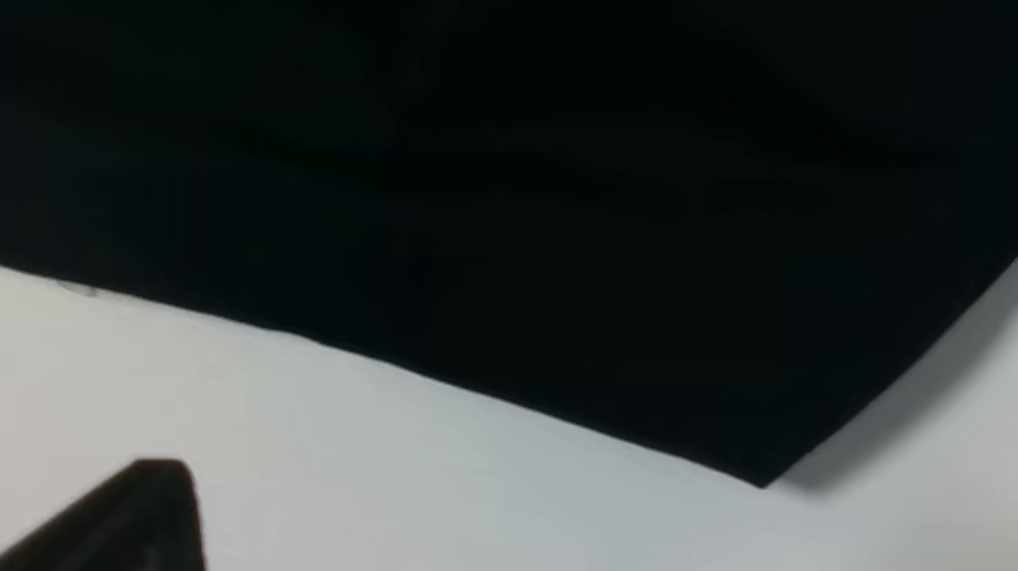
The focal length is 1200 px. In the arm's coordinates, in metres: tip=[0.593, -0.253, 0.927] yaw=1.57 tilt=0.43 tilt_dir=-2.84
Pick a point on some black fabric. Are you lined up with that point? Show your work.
Black fabric: pixel (613, 93)
Going straight down, the gripper lands at: (703, 364)
Error right in the image ≈ -0.024 m
Error up in the image ≈ 0.068 m
Image right, in the arm's axes = (cos(yaw), sin(yaw)) = (cos(1.57), sin(1.57)) = (0.001, 1.000)
Image up, in the arm's axes = (-sin(yaw), cos(yaw)) = (-1.000, 0.001)
Move = error right × image right + error up × image up = -0.024 × (0.001, 1.000) + 0.068 × (-1.000, 0.001) = (-0.068, -0.024) m
Goal = tip + move = (0.593, -0.253) + (-0.068, -0.024) = (0.525, -0.277) m
Distance to move = √((-0.068)² + (-0.024)²) = 0.072 m
Lined up (within 0.02 m)? 0.072 ≥ 0.02, so no
